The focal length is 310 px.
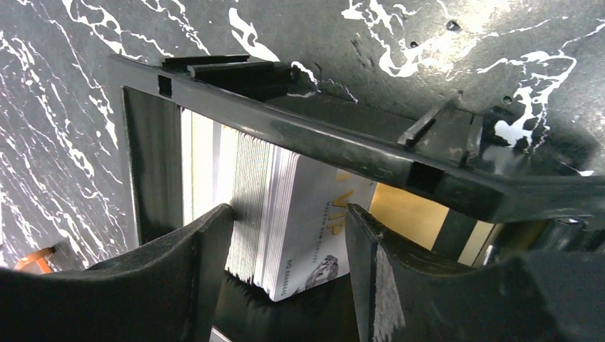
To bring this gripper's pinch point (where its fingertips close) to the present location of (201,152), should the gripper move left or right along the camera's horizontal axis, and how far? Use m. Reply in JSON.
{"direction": "left", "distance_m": 0.039}

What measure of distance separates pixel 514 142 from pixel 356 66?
0.250 ft

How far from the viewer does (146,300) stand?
0.212 feet

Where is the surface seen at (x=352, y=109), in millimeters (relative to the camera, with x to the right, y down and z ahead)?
(22, -28, 135)

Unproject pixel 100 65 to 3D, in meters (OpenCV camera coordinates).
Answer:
(-0.171, -0.092, 0.257)

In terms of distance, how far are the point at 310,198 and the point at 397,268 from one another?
6.9 centimetres

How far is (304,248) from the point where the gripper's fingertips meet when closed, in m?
0.020

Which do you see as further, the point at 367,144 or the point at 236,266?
the point at 236,266

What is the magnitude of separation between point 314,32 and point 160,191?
0.110 metres

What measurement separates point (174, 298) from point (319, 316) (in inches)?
3.84

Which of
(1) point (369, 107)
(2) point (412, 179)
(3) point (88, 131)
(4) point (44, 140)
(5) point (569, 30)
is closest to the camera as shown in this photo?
(2) point (412, 179)

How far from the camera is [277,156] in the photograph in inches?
4.82

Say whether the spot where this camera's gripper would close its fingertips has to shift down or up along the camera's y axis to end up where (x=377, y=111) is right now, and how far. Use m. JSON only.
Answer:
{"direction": "up", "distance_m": 0.046}

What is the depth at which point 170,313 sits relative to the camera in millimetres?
77

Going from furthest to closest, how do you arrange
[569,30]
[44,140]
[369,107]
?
[44,140] → [369,107] → [569,30]

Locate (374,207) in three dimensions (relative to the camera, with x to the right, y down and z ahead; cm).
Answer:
(3.7, 1.8, 16.3)

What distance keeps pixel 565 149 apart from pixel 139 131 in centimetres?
17.2

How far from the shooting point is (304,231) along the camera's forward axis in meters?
0.143

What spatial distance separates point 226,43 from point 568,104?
16.9 cm

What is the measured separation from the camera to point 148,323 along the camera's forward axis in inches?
2.59

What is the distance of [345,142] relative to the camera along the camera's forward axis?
7.9cm

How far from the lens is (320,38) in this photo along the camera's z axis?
0.153 meters

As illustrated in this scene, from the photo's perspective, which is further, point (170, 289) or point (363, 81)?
point (363, 81)

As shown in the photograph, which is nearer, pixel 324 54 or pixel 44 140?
pixel 324 54

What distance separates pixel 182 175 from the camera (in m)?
0.156

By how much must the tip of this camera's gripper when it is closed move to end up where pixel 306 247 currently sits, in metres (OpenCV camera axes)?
(0.009, 0.018, 0.001)

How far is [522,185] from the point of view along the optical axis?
0.067 meters
